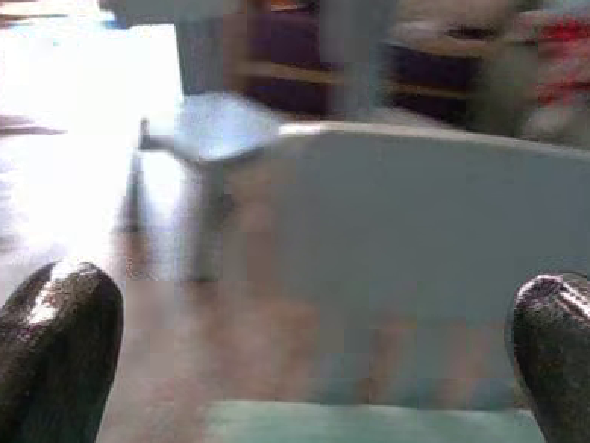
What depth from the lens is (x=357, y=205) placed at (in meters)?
0.514

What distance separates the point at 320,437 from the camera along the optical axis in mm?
536

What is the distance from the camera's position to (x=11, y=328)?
7.5 cm

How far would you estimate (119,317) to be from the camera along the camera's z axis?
101 mm

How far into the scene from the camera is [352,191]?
51.0 centimetres

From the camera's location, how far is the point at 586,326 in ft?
0.276

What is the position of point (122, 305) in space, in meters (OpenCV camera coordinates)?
(-0.029, 0.014, 0.102)

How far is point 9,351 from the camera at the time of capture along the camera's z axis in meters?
0.070

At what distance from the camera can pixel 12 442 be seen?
6.0cm

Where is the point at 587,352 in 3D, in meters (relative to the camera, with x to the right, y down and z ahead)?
(0.039, 0.018, 0.082)

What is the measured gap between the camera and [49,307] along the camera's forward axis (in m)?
0.080
